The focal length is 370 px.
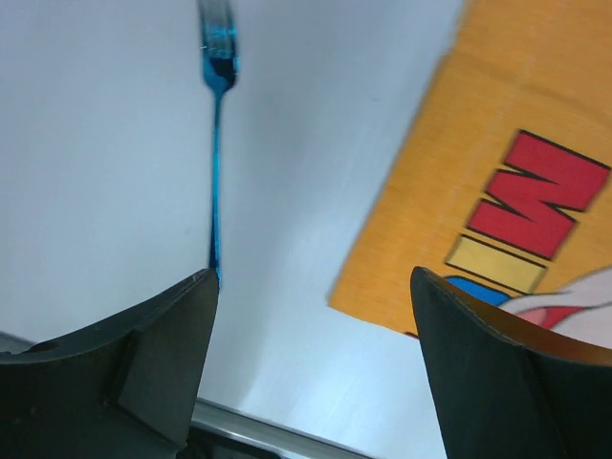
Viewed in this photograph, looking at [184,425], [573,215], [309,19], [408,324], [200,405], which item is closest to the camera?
[184,425]

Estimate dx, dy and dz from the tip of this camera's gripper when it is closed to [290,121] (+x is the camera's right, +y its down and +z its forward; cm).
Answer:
(-1.5, -9.3, 10.5)

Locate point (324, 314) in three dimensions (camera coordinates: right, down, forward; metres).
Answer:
(0.011, 0.069, 0.308)

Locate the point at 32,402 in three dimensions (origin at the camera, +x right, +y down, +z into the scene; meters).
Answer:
(-0.041, 0.025, 0.054)

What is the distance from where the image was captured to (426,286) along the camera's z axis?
5.12 inches

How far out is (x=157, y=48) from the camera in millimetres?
243

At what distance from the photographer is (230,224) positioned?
0.285 m

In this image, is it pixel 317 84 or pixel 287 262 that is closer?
pixel 317 84

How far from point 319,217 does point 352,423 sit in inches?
8.21

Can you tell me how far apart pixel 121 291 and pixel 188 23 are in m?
0.215

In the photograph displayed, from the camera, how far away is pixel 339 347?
0.320m

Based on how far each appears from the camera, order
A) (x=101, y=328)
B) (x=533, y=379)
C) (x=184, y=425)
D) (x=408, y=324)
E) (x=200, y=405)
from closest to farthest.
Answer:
(x=533, y=379) → (x=101, y=328) → (x=184, y=425) → (x=408, y=324) → (x=200, y=405)

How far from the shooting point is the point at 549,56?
0.229m

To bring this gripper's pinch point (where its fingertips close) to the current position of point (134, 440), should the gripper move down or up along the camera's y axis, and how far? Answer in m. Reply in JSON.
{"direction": "down", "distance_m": 0.028}

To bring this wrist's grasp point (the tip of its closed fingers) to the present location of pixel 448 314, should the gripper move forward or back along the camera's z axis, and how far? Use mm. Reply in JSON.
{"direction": "back", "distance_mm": 42}

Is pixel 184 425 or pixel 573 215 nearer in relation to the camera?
pixel 184 425

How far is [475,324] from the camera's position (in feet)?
0.293

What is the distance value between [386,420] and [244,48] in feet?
1.098

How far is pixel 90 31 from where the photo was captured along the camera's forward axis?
24.2 cm

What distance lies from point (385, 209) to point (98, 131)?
0.214 meters

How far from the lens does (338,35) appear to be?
234 millimetres

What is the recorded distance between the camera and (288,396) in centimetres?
34.4

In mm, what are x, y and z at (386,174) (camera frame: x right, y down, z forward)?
(53, -39, 263)

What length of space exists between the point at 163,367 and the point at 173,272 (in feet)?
0.714

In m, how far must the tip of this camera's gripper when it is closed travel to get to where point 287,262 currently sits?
0.145

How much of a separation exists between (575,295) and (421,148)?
0.172 meters

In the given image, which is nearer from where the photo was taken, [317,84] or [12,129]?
[317,84]
